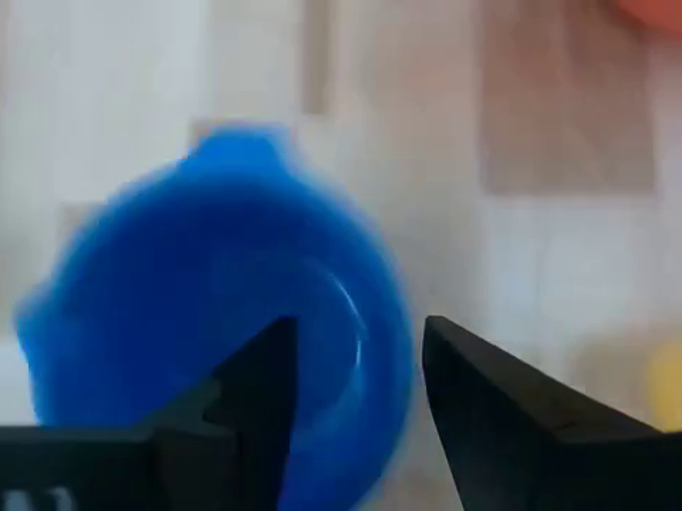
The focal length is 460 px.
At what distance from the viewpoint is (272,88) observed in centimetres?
14.1

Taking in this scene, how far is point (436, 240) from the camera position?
0.128m

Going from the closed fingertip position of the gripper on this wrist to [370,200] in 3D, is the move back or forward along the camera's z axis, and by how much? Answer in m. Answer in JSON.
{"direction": "forward", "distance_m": 0.022}

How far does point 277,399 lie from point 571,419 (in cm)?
4.4

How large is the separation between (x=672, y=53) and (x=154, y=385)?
16.5cm

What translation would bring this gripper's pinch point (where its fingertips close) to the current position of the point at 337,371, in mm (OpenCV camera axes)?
(-7, 12, 15)

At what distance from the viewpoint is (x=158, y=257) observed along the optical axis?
122 mm

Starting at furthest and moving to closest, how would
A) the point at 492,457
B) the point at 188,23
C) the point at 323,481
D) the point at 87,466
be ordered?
the point at 188,23 > the point at 323,481 > the point at 492,457 > the point at 87,466

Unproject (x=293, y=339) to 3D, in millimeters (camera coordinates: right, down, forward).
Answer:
(-10, 17, 94)

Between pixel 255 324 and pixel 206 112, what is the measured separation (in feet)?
0.222

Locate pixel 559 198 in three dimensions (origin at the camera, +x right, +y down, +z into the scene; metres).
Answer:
(0.058, -0.015, 0.126)

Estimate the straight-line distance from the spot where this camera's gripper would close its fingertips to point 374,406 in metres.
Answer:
0.024

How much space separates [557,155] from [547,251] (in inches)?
1.06

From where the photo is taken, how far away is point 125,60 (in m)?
0.148

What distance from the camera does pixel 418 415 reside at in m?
0.120

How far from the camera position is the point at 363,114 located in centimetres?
13.6

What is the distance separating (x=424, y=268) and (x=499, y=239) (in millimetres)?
22

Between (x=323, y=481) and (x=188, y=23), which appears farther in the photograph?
(x=188, y=23)

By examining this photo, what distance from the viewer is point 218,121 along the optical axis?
141 millimetres

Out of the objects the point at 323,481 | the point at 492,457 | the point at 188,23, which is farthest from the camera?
the point at 188,23

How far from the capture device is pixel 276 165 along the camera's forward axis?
5.22 inches

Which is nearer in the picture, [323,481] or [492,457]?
[492,457]

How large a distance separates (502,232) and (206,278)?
0.081m

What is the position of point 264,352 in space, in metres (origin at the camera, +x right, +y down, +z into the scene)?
(-0.014, 0.018, 0.083)

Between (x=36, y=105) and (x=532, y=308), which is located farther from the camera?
(x=36, y=105)

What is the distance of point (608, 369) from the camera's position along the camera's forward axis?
0.118 m

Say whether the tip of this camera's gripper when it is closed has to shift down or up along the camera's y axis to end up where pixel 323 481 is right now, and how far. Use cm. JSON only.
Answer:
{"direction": "down", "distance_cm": 3.9}
